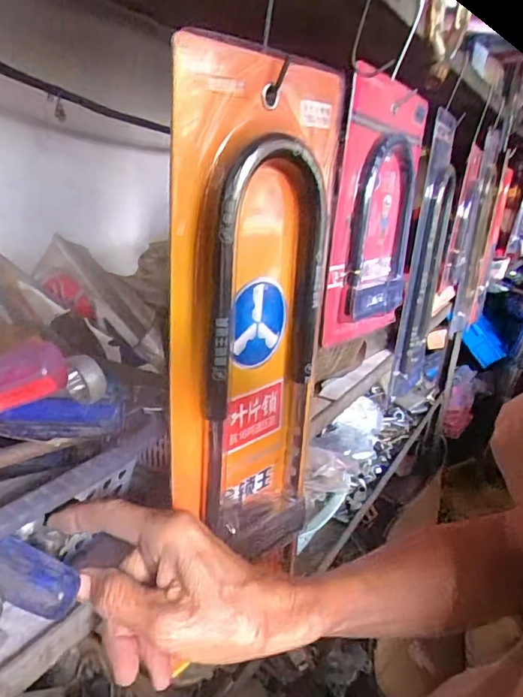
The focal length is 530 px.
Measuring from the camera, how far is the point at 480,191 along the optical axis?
109.7 cm

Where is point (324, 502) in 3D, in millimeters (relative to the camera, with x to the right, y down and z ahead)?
(89, 218, 754)

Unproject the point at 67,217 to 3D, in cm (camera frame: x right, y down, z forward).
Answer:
(-25.6, -17.3, 70.1)

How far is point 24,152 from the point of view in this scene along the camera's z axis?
2.058 feet

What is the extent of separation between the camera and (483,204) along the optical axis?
3.695 ft

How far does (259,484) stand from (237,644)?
0.494 ft

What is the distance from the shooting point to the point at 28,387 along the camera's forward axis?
0.828ft

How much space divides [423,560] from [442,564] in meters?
0.014

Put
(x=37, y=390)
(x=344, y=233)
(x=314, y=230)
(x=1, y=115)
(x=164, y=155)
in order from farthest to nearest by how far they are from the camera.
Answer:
1. (x=164, y=155)
2. (x=1, y=115)
3. (x=344, y=233)
4. (x=314, y=230)
5. (x=37, y=390)

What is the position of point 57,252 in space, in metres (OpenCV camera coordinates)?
(-0.155, -0.073, 0.403)

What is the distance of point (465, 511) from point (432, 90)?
142.4cm

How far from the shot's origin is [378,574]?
332mm

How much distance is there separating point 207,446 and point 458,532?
0.196 metres

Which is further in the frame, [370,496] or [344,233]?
[370,496]

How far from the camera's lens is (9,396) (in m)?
0.253

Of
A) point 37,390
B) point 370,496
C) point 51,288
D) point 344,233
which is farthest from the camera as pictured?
point 370,496

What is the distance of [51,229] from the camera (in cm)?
68.4

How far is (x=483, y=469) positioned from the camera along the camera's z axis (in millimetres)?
1794

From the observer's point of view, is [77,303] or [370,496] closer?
[77,303]

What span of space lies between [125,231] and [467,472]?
147.6 cm

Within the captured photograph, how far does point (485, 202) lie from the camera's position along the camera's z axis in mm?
1127

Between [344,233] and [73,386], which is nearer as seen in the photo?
[73,386]

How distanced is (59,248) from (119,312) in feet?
0.220
